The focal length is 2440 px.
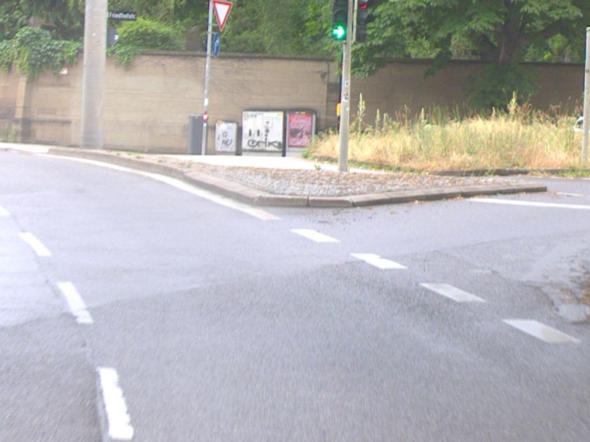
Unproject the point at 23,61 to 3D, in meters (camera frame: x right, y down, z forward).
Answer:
(-7.72, -4.51, 69.22)

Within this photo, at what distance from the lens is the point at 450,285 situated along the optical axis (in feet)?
68.0

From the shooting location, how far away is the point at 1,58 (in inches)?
2778

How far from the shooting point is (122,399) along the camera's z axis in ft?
43.0

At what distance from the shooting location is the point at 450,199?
31.6m

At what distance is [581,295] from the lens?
19.8 metres

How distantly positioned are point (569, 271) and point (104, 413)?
33.7 ft

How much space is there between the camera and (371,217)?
92.7 feet

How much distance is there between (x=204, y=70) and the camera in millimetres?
67637

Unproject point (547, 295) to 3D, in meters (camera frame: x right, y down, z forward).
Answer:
(2.07, 0.60, 20.05)

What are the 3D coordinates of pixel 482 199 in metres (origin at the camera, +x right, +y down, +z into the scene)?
(2.43, -0.28, 31.62)

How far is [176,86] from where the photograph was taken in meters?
67.8

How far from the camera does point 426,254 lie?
23.4 m
